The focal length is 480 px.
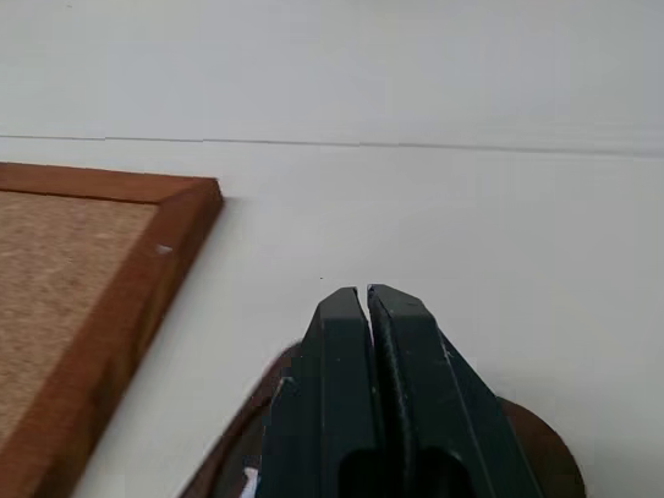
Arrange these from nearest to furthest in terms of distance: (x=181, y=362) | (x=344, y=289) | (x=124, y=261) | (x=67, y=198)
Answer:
(x=344, y=289) < (x=181, y=362) < (x=124, y=261) < (x=67, y=198)

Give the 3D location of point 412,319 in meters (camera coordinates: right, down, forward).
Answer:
(0.013, 0.011, 0.077)

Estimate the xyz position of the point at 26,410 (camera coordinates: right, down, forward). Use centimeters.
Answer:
(-9.5, 5.1, 14.5)

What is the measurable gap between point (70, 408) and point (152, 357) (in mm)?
30

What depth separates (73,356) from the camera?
0.509 feet

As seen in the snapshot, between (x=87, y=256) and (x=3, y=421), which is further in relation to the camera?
(x=87, y=256)

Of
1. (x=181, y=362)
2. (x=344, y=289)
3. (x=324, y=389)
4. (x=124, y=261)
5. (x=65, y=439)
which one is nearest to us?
(x=324, y=389)

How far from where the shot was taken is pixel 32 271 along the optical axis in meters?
0.190

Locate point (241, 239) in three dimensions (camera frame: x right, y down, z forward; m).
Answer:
(-0.037, -0.004, 0.200)

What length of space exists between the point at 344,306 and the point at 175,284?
0.375 ft

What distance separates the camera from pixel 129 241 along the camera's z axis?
19.8cm

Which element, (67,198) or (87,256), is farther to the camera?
(67,198)

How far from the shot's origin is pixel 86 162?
0.241m

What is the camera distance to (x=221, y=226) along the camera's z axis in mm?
205

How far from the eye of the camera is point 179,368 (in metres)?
0.161

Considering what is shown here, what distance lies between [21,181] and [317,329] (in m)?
0.214

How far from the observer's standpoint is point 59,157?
0.807 ft

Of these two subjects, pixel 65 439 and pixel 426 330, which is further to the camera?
pixel 65 439

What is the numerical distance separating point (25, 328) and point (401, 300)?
154 mm

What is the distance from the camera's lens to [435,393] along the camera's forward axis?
0.064m

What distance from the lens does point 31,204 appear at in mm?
219
